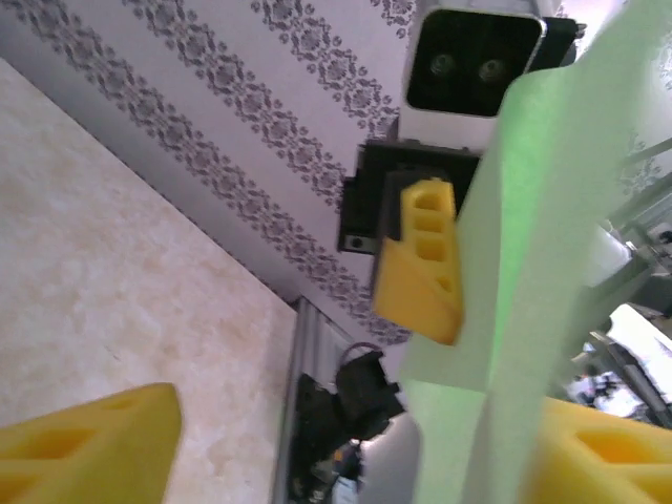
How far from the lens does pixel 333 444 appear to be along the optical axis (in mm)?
513

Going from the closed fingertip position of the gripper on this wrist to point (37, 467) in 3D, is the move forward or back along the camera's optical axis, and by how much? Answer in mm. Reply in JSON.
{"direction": "back", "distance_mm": 34}

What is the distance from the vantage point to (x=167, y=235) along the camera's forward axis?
24.39 inches

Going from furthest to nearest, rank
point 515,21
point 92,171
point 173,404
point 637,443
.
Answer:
point 92,171 → point 515,21 → point 173,404 → point 637,443

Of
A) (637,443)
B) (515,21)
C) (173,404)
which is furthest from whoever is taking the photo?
(515,21)

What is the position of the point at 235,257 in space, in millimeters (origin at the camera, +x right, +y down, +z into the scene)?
(-178, 4, 788)

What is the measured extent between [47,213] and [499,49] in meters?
0.499

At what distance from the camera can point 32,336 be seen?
0.361m

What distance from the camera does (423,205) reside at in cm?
16.2

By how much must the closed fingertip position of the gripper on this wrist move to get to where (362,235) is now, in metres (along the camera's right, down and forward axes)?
(0.017, -0.045, 0.122)

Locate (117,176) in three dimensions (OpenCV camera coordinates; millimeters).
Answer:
(-318, -118, 616)

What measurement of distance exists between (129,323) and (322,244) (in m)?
0.397

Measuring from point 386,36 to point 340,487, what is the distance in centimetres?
64.9

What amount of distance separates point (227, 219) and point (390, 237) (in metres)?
0.650

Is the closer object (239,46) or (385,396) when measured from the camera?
(385,396)

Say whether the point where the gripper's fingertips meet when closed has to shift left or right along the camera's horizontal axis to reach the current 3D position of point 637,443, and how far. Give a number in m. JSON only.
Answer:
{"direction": "right", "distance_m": 0.051}

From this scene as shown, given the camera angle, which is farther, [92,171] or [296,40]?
[296,40]

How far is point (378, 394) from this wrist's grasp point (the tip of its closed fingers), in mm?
418

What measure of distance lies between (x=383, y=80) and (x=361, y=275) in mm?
352

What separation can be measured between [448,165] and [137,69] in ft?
2.113

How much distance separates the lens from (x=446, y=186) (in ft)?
0.536

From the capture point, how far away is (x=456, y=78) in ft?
0.533

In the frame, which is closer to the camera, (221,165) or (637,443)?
(637,443)

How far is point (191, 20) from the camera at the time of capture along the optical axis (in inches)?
24.45

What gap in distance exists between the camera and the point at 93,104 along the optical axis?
2.209 ft

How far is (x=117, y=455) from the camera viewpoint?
6.8 cm

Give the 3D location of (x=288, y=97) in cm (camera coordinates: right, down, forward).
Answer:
(-6.6, -25.6, 66.6)
